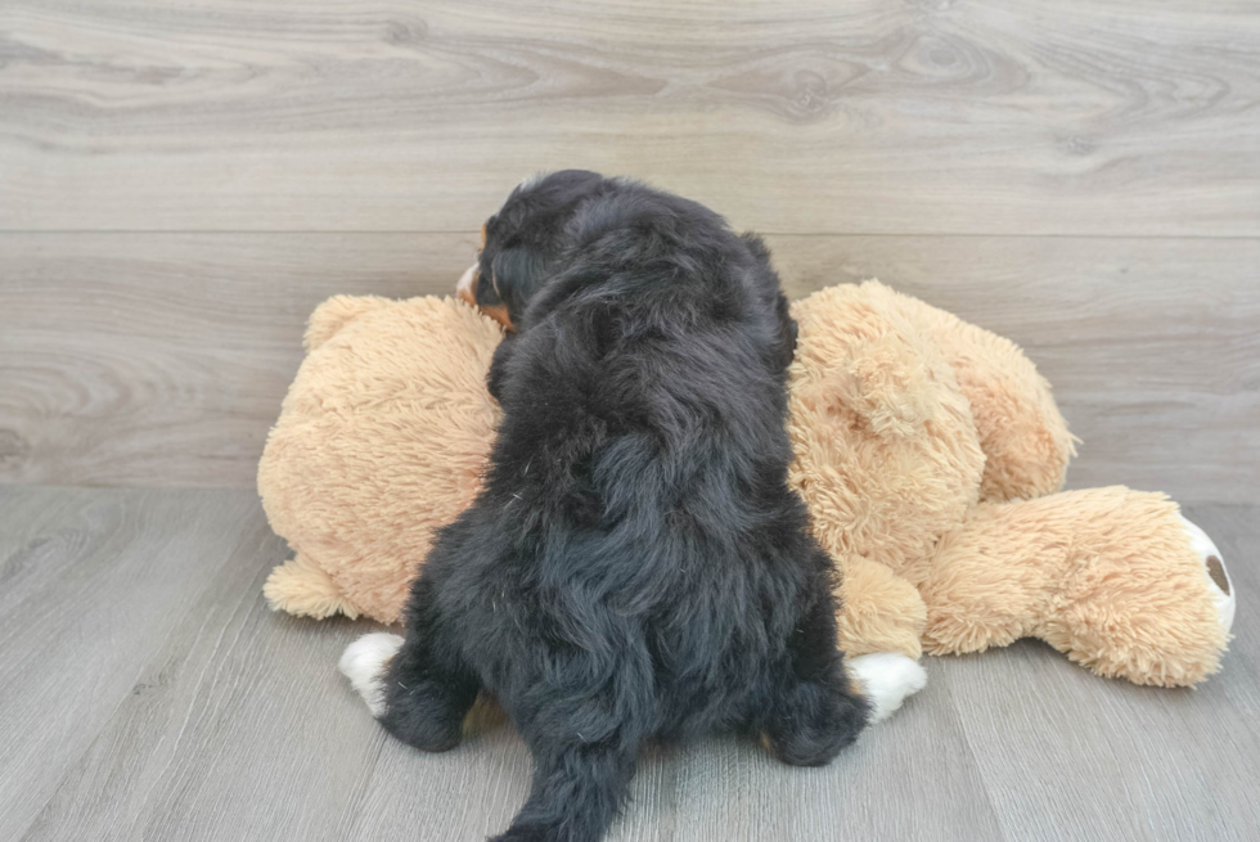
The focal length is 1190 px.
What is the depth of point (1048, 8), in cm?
92.0
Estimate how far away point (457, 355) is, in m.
0.889
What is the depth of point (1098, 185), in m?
0.962
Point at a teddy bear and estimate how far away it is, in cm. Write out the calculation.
Position in the image: (860, 467)
Edge pixels: (282, 421), (1215, 552)
Size in the image = sqrt((1215 - 282)^2 + (552 - 421)^2) = 942 px
Physical size ≈ 68.0 cm
Distance from the camera = focal length * physical size / size in the image = 1190 * 68.0 / 942 = 85.9 cm
